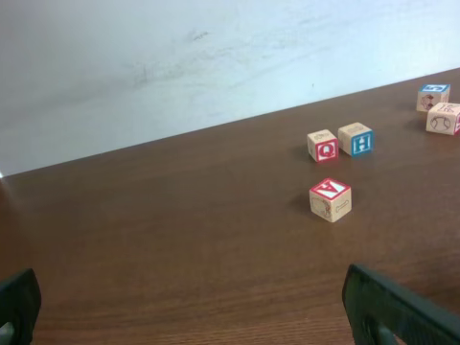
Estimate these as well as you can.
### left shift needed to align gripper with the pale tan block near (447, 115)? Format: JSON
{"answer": false}

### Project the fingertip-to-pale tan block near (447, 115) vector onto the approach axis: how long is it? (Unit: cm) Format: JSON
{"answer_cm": 30.8}

